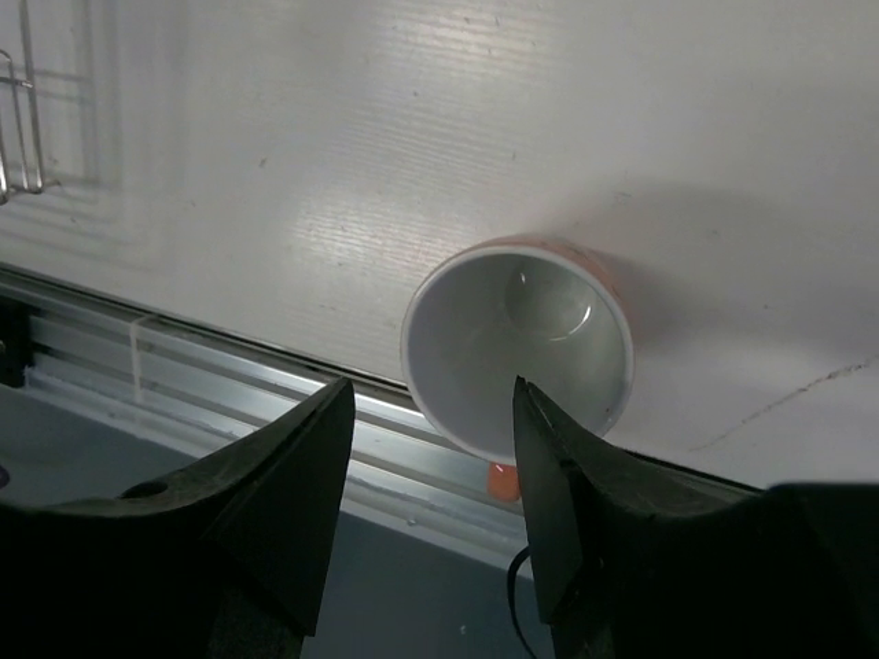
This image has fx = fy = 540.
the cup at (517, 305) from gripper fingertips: 14.1 centimetres
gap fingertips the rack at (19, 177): 38.2 centimetres
